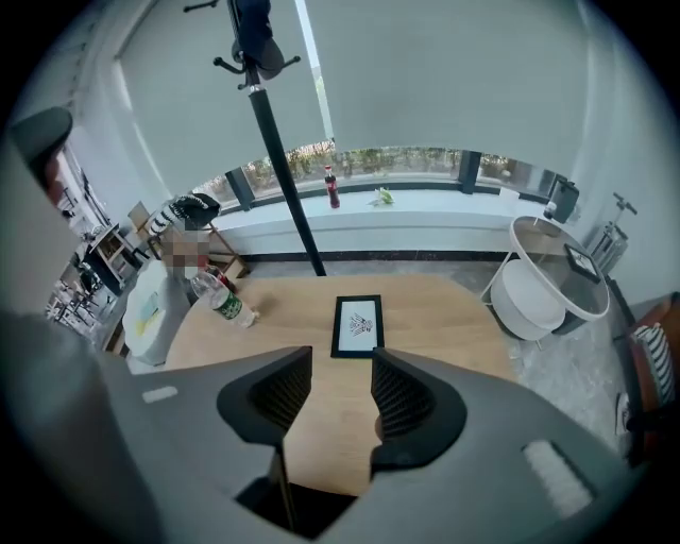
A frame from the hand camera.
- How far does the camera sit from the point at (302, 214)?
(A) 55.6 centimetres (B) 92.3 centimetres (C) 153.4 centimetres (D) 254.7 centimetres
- (A) 55.6 centimetres
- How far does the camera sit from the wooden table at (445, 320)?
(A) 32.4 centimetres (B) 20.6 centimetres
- (A) 32.4 centimetres
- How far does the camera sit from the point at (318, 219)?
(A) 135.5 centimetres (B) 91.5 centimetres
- (B) 91.5 centimetres
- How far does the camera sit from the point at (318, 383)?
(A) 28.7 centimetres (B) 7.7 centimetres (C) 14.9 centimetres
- (A) 28.7 centimetres
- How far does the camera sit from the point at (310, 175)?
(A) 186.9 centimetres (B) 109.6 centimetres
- (B) 109.6 centimetres
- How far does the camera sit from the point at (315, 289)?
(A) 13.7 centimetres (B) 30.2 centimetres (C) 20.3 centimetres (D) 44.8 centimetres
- (D) 44.8 centimetres
